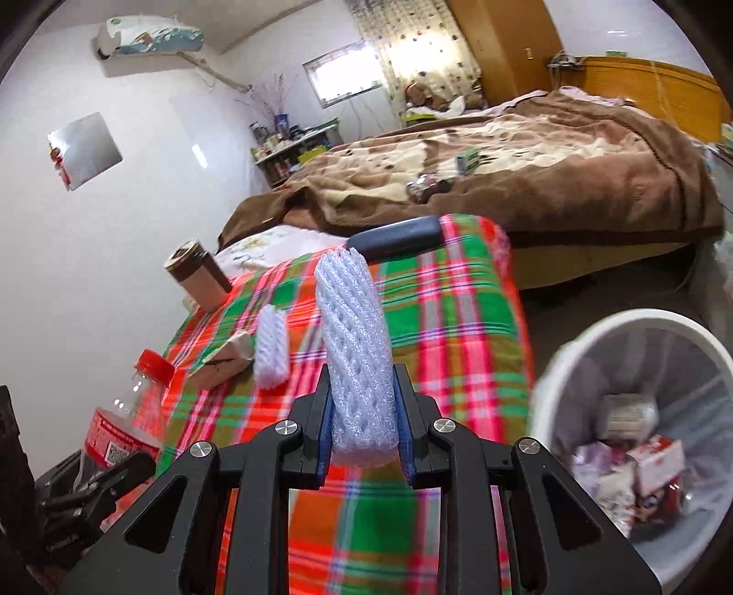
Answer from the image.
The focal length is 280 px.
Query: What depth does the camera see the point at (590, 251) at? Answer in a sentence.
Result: I'd say 47.7 centimetres.
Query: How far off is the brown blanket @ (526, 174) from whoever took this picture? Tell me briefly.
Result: Close to 50.5 centimetres.
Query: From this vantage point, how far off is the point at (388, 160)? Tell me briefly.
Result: Around 102.3 centimetres.
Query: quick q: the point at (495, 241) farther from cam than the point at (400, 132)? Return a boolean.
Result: false
